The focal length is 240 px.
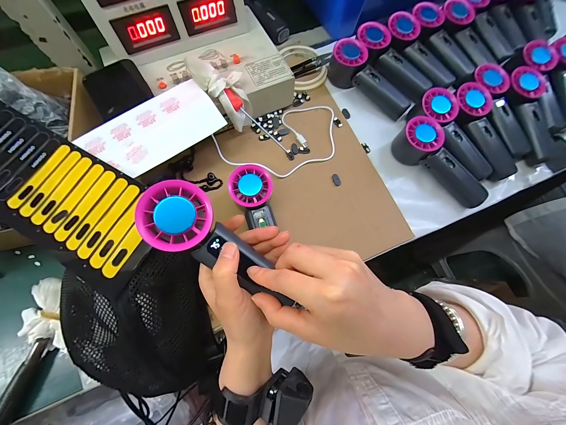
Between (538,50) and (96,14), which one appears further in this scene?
(538,50)

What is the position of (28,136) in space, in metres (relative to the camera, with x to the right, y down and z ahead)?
(-0.345, -0.103, 0.332)

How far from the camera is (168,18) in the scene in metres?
0.340

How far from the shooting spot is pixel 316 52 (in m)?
0.449

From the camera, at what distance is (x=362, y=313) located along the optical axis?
0.546 feet

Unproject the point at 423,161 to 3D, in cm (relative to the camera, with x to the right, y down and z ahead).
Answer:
(21.9, -8.0, 38.0)

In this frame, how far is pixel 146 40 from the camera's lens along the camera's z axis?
0.347 m

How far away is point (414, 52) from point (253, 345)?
52.1cm

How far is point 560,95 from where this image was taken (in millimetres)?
406

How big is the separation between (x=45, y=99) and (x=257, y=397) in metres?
0.451

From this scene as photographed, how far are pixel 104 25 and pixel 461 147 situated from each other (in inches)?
20.67

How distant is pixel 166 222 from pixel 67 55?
1.074 feet

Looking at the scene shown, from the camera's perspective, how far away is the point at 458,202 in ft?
1.240

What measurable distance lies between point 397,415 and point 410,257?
0.923m

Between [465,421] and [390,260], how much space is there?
991mm

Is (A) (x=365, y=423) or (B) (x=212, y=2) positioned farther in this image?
(B) (x=212, y=2)

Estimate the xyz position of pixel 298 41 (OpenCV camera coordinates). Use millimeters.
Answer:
(30, -322, 460)

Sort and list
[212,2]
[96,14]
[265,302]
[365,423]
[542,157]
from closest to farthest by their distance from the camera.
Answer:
[265,302]
[365,423]
[96,14]
[212,2]
[542,157]

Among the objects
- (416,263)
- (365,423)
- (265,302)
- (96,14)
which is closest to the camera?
(265,302)

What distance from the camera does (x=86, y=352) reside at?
0.274m

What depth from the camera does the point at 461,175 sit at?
35.9 centimetres

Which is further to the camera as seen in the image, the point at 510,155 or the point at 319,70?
the point at 319,70

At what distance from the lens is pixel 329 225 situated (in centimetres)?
40.9
